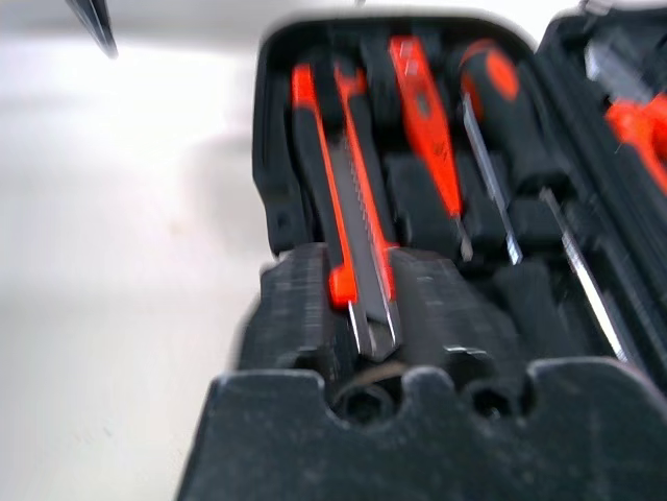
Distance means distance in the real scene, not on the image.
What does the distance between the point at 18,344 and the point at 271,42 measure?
15.9 centimetres

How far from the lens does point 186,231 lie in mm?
169

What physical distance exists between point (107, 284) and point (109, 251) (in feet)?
0.048

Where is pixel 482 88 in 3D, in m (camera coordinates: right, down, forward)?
(0.073, -0.077, 0.196)

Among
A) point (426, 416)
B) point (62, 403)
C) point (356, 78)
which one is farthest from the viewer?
point (356, 78)

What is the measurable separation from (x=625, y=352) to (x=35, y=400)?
204 millimetres

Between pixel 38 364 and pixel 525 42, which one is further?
pixel 525 42

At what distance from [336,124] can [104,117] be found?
11.1cm

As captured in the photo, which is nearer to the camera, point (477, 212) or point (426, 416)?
point (426, 416)

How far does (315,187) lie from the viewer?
162 millimetres

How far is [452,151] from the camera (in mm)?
184

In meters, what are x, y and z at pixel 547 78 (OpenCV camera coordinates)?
(0.106, -0.083, 0.198)

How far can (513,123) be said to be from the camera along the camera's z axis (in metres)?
0.186

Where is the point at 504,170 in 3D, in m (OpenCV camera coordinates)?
(0.076, -0.035, 0.180)

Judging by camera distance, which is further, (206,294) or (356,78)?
(356,78)

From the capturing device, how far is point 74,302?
15.0 cm

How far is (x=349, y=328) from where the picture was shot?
0.143m

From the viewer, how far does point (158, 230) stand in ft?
0.550

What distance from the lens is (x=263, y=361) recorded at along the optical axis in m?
0.074

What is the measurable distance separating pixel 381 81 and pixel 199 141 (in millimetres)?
91

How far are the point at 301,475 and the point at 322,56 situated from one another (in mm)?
199

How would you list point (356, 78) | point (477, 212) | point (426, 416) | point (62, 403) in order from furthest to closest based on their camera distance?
point (356, 78), point (477, 212), point (62, 403), point (426, 416)

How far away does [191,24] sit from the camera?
23.2 centimetres
